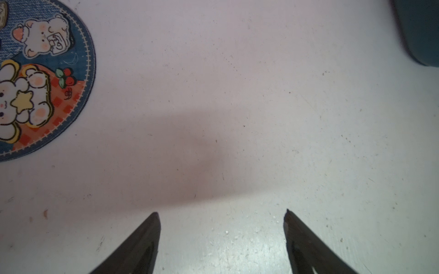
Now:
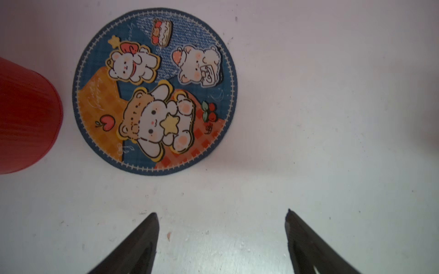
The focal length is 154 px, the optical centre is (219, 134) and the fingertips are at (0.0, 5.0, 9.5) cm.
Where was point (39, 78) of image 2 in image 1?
out of view
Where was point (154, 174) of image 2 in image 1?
[14, 156]
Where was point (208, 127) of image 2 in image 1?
[67, 92]
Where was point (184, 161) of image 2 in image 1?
[46, 133]
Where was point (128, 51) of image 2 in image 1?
out of view
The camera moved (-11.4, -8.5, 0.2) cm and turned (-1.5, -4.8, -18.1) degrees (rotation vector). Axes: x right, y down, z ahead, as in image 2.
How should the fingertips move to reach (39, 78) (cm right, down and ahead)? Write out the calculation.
Same point in image 1: out of view, so can't triangulate
Depth: about 16.1 cm
Right of the camera: about -18.9 cm
Down from the camera: about -5.5 cm
From the fingertips = (right, down, depth) - fingertips = (-18.9, -5.5, 16.1) - (0.0, 5.0, 9.5) = (-18.9, -10.5, 6.6) cm
Would closing now pinch that exact spot? no
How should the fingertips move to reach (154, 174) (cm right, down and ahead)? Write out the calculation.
Same point in image 1: (14, 156)
Lens distortion: small
Corrected for the turn = (14, 156) rotated by (1.5, 4.8, 18.1) degrees = (49, 93)
Shift in x = 49 - 154 = -105 px
Pixels from centre = 49 - 219 = -170 px
Depth = (focal length * move right - pixels from centre * move ahead) / shift = (154 * (-11.4) - (-170) * 0.2) / (-105) = (-1755.6 - (-34)) / (-105) = -1721.6 / (-105) = 16.4 cm
Right of the camera: about -7.0 cm
Down from the camera: about 4.0 cm
From the fingertips = (right, down, depth) - fingertips = (-7.0, 4.0, 16.4) - (0.0, 5.0, 9.5) = (-7.0, -1.0, 6.9) cm
Would closing now pinch that exact spot? no
